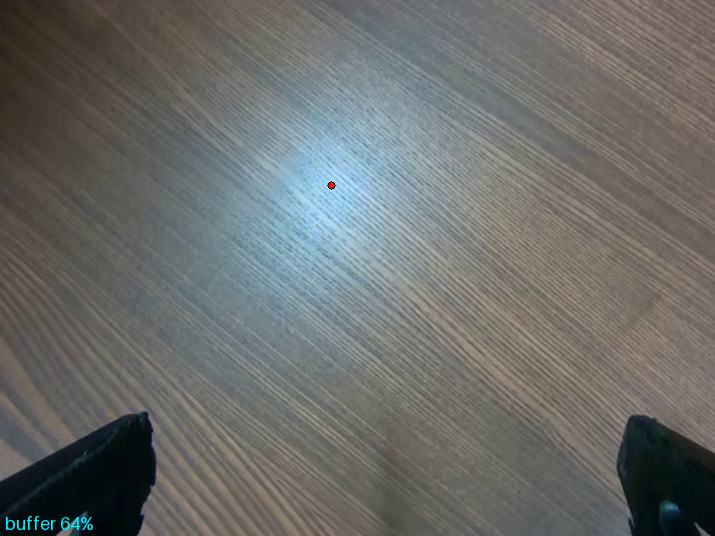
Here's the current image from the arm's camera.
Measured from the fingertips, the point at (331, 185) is 21.5cm away.
